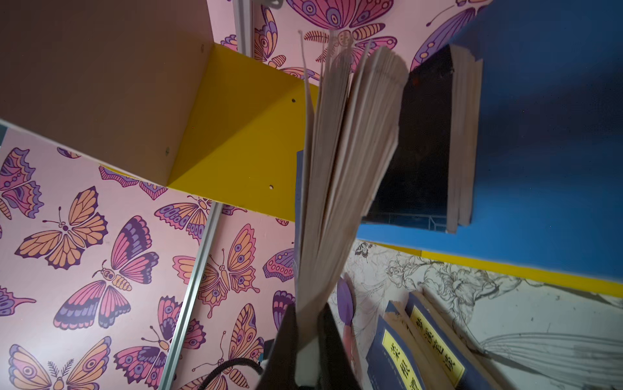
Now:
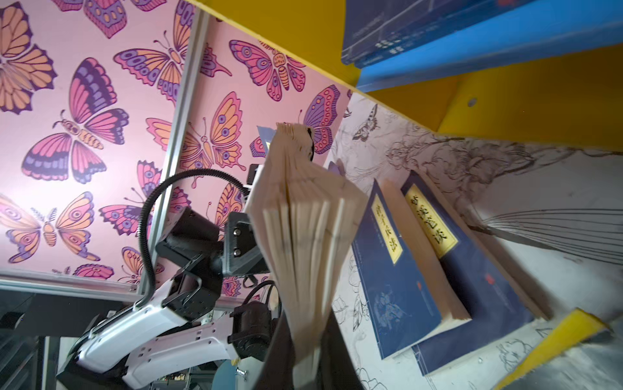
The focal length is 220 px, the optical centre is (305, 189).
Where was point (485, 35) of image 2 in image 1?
[417, 235]
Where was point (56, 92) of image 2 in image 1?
[103, 246]
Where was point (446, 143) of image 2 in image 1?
[431, 266]
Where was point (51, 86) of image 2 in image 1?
[100, 242]
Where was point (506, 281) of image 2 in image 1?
out of view
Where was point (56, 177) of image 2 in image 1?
[82, 325]
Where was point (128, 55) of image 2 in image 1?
[166, 209]
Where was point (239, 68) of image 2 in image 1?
hidden
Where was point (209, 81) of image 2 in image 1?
[229, 218]
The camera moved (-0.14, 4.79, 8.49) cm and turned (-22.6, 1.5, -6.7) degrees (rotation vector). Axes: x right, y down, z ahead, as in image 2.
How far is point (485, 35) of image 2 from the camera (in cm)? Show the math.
In image 1: (417, 235)
Lens distortion: small, but non-square pixels can throw off triangulation
Estimated depth ≈ 11.9 cm
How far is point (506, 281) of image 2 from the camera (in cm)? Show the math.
In image 1: out of view, so can't triangulate
Estimated depth ≈ 18.4 cm
